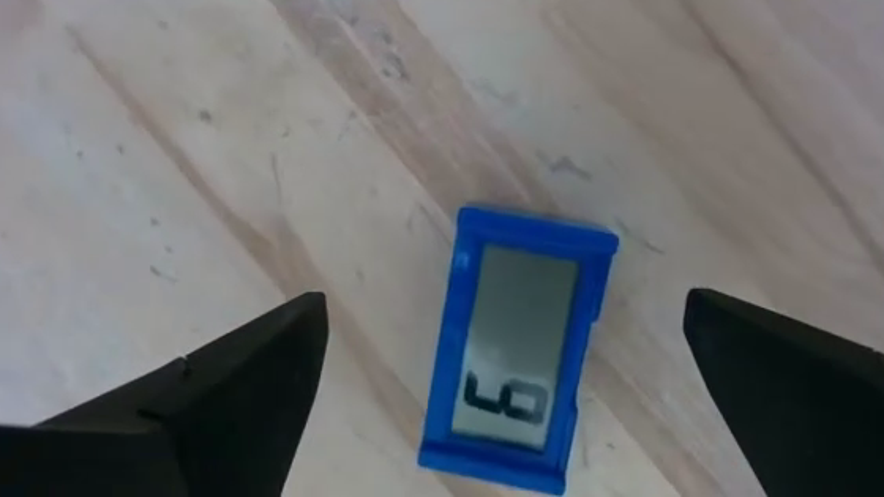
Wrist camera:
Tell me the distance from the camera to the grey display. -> About 11.6 cm.
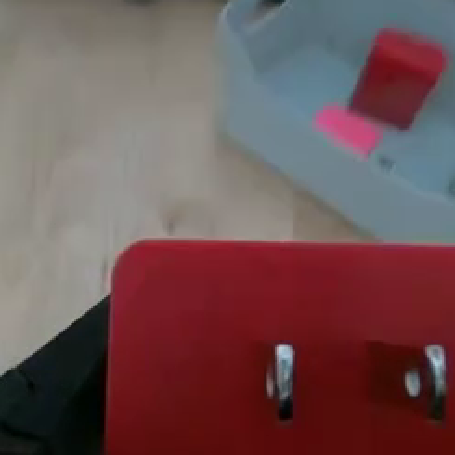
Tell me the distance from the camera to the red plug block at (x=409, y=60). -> About 36.4 cm.
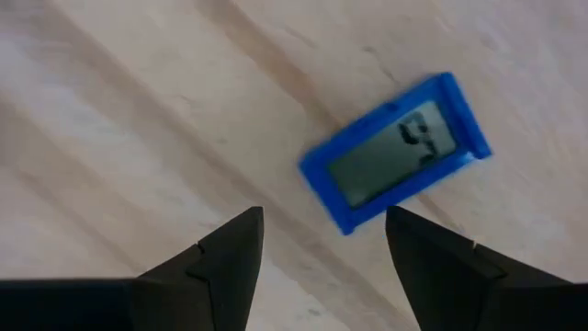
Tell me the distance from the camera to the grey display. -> About 11.1 cm.
